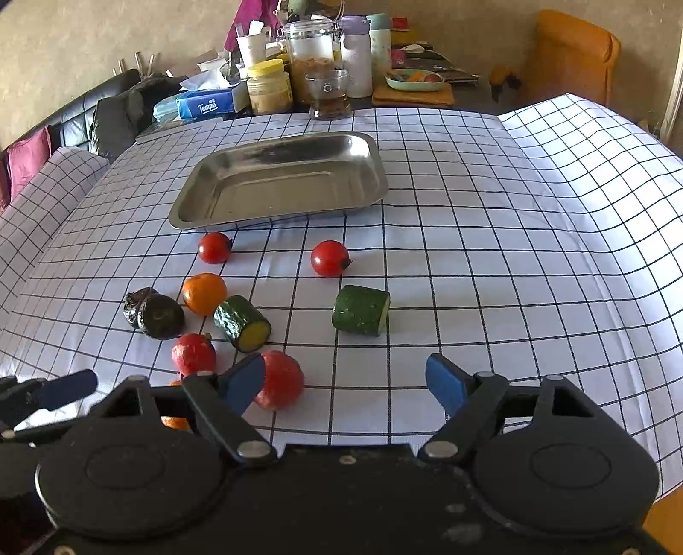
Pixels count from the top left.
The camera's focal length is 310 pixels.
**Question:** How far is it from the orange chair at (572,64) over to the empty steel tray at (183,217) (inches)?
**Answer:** 67.1 inches

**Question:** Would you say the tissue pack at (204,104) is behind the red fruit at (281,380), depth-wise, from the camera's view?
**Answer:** yes

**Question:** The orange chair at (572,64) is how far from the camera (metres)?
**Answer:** 0.969 metres

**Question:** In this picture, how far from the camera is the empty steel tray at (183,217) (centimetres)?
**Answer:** 33.8 centimetres

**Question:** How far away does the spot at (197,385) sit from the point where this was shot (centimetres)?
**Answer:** 8.0 centimetres

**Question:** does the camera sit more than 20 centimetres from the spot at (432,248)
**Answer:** yes

